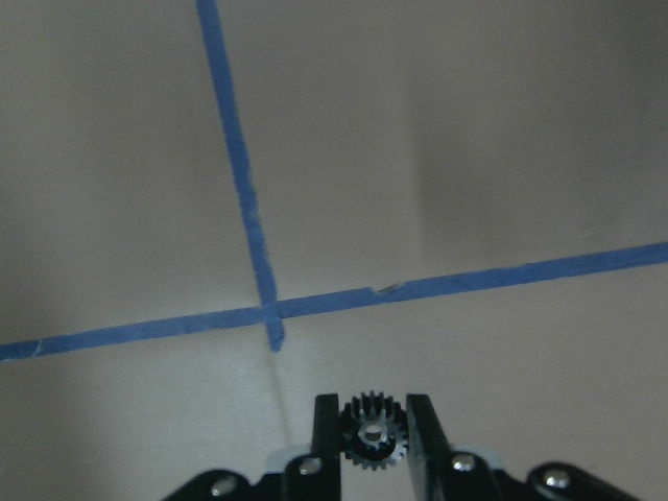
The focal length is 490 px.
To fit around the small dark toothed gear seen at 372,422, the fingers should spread 0.7 in.
